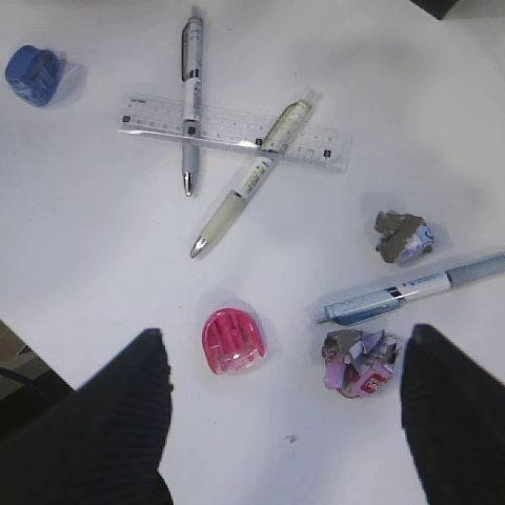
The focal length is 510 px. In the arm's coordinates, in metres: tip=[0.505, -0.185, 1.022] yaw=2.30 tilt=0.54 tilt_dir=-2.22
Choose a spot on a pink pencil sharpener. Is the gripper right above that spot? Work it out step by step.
Pink pencil sharpener: pixel (234, 339)
Spot straight below the gripper: (313, 306)
Error right in the image ≈ -0.051 m
Error up in the image ≈ -0.021 m
Image right, in the arm's axes = (cos(yaw), sin(yaw)) = (cos(2.30), sin(2.30)) = (-0.666, 0.746)
Image up, in the arm's axes = (-sin(yaw), cos(yaw)) = (-0.746, -0.666)
Move = error right * image right + error up * image up = -0.051 * (-0.666, 0.746) + (-0.021) * (-0.746, -0.666) = (0.050, -0.024) m
Goal = tip + move = (0.505, -0.185) + (0.050, -0.024) = (0.555, -0.209) m
Distance to move = sqrt(0.050^2 + (-0.024)^2) = 0.055 m
Lined up (within 0.02 m)? 0.055 >= 0.02, so no
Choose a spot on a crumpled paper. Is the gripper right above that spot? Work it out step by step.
Crumpled paper: pixel (361, 361)
Spot straight below the gripper: (313, 306)
Error right in the image ≈ 0.030 m
Error up in the image ≈ -0.034 m
Image right, in the arm's axes = (cos(yaw), sin(yaw)) = (cos(2.30), sin(2.30)) = (-0.666, 0.746)
Image up, in the arm's axes = (-sin(yaw), cos(yaw)) = (-0.746, -0.666)
Move = error right * image right + error up * image up = 0.030 * (-0.666, 0.746) + (-0.034) * (-0.746, -0.666) = (0.005, 0.045) m
Goal = tip + move = (0.505, -0.185) + (0.005, 0.045) = (0.510, -0.140) m
Distance to move = sqrt(0.005^2 + 0.045^2) = 0.045 m
Lined up (within 0.02 m)? 0.045 >= 0.02, so no
